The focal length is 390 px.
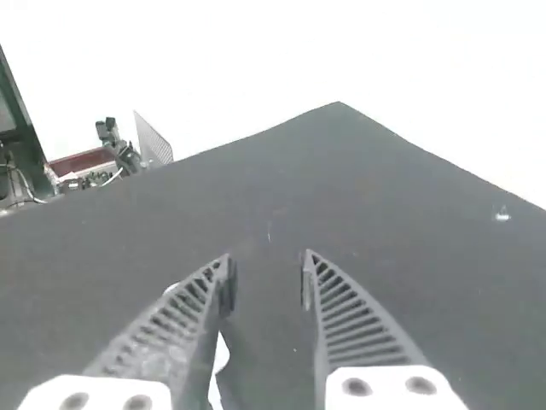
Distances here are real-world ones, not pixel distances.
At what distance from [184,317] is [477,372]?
5.69 inches

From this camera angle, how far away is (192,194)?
26.5 centimetres

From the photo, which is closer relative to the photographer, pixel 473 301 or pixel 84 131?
pixel 473 301

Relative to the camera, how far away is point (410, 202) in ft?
0.84

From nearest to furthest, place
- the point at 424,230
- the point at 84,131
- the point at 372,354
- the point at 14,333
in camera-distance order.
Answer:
the point at 372,354 < the point at 14,333 < the point at 424,230 < the point at 84,131

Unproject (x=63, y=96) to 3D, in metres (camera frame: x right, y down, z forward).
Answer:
(-0.723, -0.369, 1.381)

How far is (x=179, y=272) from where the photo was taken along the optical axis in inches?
8.38

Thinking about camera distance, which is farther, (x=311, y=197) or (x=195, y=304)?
(x=311, y=197)

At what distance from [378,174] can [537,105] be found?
12.1cm

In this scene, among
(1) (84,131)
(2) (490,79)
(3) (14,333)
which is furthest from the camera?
(1) (84,131)

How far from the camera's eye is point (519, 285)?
0.21 metres

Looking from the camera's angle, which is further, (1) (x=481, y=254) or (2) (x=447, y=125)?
(2) (x=447, y=125)

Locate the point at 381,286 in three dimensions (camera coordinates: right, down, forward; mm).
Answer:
(61, 46, 206)

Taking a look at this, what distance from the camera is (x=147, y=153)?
3.739 feet

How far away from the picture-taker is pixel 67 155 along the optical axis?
4.850 feet

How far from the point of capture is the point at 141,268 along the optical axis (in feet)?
0.71

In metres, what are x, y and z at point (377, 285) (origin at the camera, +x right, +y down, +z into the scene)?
(0.059, 0.045, 0.207)

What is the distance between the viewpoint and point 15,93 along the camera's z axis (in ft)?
4.58

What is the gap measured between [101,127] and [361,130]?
1.23m

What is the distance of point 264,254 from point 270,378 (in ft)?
0.23

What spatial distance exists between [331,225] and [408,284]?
2.23 inches

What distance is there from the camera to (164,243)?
23.1cm

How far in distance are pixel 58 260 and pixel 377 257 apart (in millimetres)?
182
